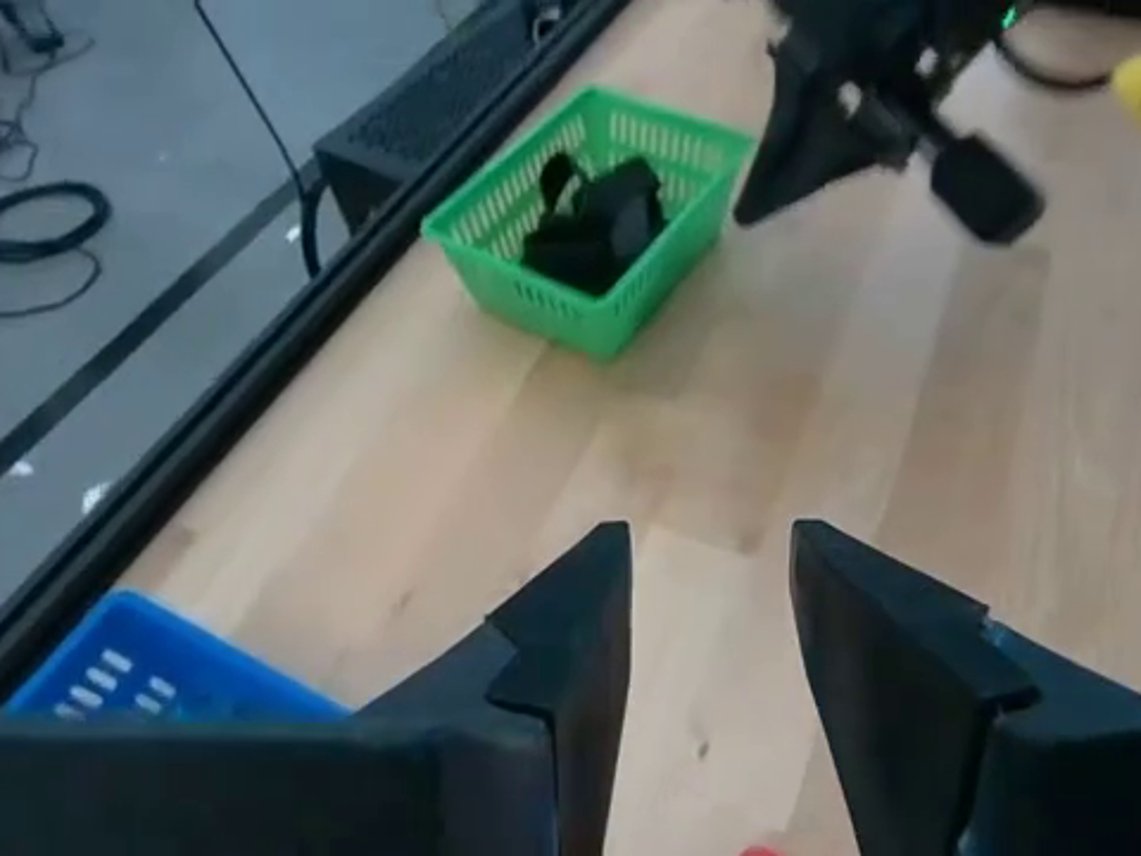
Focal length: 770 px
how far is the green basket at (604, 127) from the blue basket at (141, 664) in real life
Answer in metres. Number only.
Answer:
0.362
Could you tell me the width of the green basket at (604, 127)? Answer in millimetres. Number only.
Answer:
156
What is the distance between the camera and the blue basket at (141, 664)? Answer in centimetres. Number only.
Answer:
28.1
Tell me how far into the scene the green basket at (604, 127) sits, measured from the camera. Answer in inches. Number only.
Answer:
18.1
